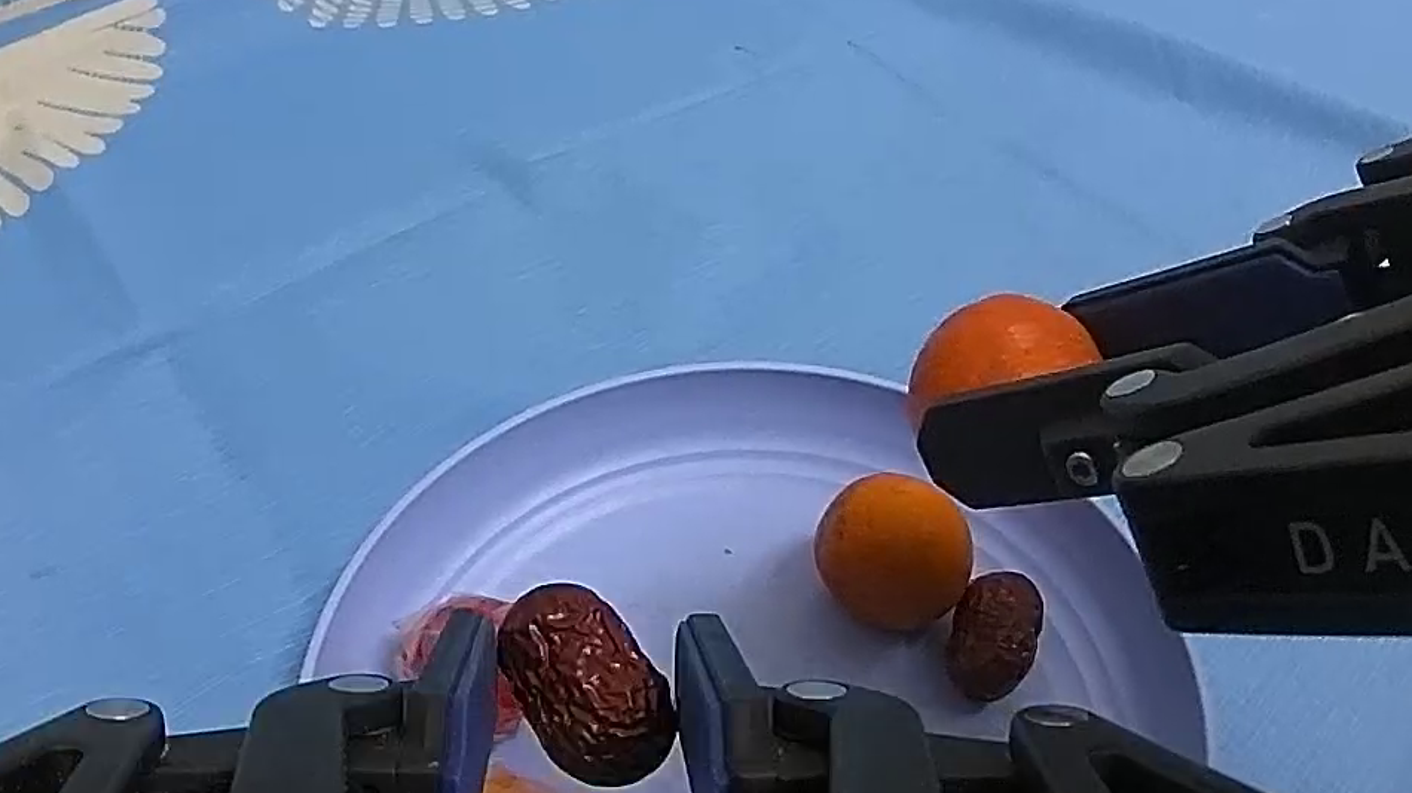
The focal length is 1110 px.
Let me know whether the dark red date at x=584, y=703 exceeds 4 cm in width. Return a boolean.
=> false
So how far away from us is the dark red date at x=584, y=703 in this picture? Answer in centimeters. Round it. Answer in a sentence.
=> The dark red date at x=584, y=703 lies at roughly 15 cm from the camera.
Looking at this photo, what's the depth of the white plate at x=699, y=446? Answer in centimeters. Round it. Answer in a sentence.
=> The white plate at x=699, y=446 lies at roughly 29 cm from the camera.
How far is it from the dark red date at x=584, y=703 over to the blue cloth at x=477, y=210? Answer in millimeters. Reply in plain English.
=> Straight-line distance, the dark red date at x=584, y=703 to the blue cloth at x=477, y=210: 270 mm.
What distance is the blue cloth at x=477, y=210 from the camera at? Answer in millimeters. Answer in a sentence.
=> From the viewpoint of this photo, the blue cloth at x=477, y=210 is 394 mm away.
